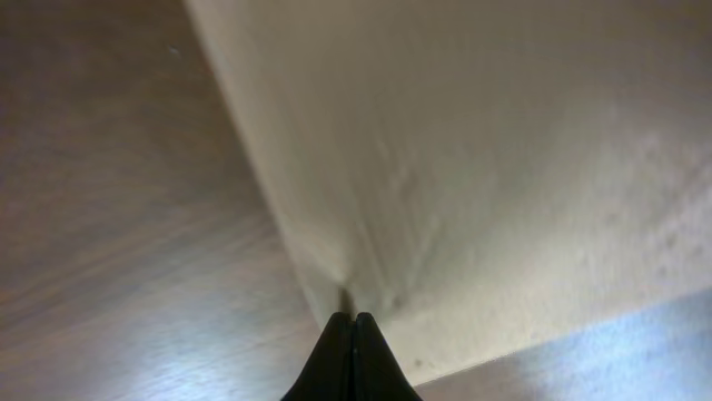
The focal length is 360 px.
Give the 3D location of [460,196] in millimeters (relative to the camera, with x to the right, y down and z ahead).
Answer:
(57, -3, 202)

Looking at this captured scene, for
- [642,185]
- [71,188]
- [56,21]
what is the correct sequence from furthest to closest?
[642,185] > [71,188] > [56,21]

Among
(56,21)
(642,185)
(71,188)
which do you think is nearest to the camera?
(56,21)

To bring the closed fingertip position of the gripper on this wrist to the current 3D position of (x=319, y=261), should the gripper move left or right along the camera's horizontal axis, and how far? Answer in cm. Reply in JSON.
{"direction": "left", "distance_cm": 2.0}

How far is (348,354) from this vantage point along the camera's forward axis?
0.247 ft

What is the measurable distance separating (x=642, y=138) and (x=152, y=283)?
28.8 cm

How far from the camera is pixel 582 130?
19.7cm

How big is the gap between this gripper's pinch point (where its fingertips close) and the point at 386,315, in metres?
0.13

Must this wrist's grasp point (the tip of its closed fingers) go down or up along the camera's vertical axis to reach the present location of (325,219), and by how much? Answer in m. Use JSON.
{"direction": "up", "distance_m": 0.024}

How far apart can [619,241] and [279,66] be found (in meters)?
0.22

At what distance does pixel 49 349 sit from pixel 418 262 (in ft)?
0.73

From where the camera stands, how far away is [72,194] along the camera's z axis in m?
0.19

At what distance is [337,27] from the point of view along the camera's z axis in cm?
17.3

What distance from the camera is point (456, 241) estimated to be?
0.21 m

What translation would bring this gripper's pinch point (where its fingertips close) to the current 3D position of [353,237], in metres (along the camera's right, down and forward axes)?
(-0.001, -0.013, 0.109)

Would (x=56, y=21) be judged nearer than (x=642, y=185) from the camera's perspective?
Yes

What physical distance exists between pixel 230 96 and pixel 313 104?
4.1cm

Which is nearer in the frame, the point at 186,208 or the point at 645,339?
the point at 186,208

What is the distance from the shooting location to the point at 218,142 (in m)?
0.19

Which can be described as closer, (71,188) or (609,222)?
(71,188)

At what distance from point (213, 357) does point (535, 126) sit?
0.23 m

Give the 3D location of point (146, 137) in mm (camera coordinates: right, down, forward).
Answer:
(-107, -33, 183)

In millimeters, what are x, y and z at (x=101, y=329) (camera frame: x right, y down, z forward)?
(-149, 74, 209)

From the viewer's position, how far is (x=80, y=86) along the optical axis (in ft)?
0.57

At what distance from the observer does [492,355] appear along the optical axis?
0.24m

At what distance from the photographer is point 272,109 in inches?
7.18

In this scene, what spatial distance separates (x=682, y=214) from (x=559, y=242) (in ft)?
0.26
